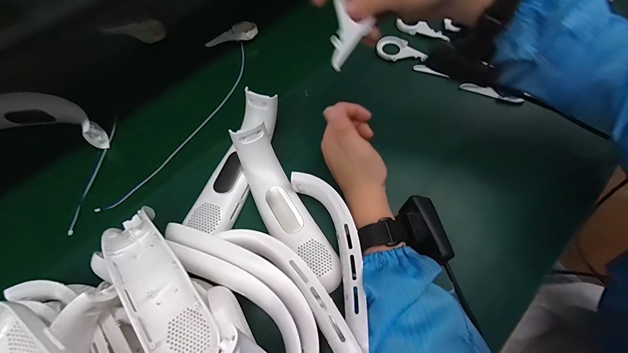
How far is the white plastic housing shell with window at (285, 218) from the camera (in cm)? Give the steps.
Endpoints: (238, 130), (329, 293)
Actual span ≈ 20.3 cm
Span in the image = √((329 - 238)² + (293 - 130)²) = 187 px
Focal length ≈ 290 px
Depth = focal length × actual span / span in the image = 290 × 20.3 / 187 = 31.5 cm
